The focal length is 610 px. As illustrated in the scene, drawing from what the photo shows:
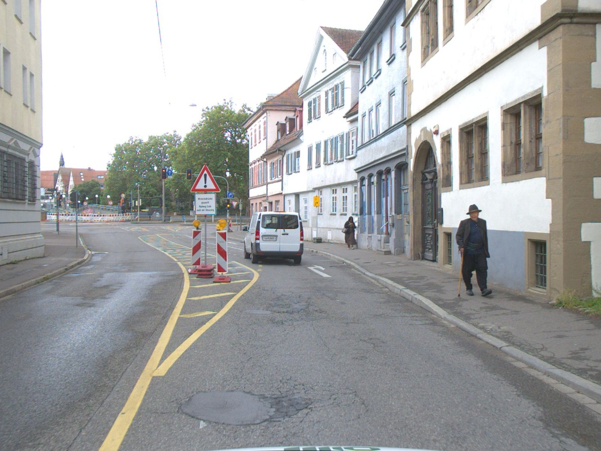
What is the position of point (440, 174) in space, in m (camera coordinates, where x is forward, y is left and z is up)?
(17.62, -4.07, 1.42)

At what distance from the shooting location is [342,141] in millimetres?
36945

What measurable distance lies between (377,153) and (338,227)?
37.8ft

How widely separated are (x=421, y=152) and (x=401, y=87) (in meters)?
4.26

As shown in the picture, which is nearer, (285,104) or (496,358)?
(496,358)

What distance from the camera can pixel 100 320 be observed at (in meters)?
9.61

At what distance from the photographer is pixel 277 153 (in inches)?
2023

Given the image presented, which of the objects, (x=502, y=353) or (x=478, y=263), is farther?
(x=478, y=263)

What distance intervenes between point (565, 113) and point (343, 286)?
268 inches

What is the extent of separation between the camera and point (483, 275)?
11.8m

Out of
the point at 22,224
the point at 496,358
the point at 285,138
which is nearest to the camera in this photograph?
the point at 496,358

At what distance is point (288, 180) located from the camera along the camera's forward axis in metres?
49.2

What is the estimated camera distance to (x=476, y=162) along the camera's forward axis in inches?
572

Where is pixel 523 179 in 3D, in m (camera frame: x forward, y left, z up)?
(11.86, -4.36, 0.85)

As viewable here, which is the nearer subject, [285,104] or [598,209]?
[598,209]

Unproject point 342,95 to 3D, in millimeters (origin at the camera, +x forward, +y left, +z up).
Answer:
(37216, -2608, 7609)

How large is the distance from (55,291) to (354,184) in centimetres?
2355

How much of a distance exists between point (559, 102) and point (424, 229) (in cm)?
1052

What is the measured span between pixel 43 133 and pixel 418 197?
1591 centimetres

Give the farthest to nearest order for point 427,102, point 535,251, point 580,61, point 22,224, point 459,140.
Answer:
point 22,224 > point 427,102 > point 459,140 > point 535,251 > point 580,61

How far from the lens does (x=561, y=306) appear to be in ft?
32.8

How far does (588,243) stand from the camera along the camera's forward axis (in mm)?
10185

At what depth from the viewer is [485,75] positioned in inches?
542
